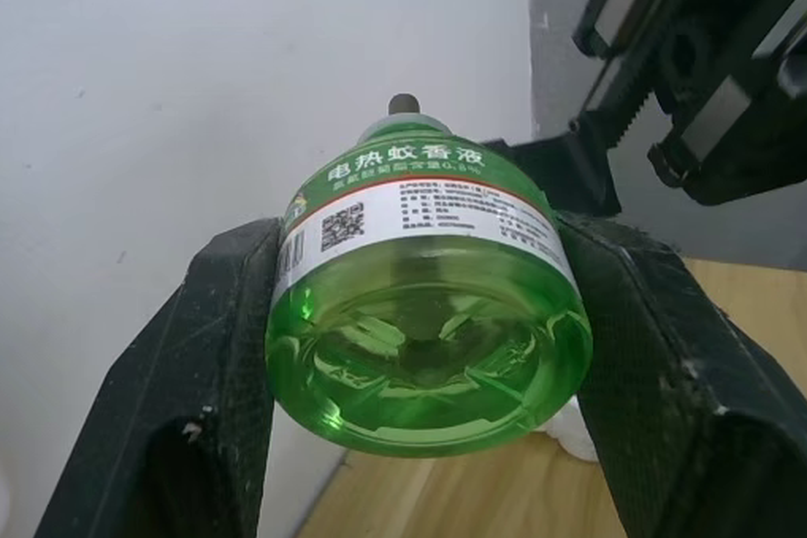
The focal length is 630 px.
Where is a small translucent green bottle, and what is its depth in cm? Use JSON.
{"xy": [430, 313], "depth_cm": 7.4}
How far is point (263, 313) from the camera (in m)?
0.08
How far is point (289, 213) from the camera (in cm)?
8.8
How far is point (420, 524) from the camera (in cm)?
33.9
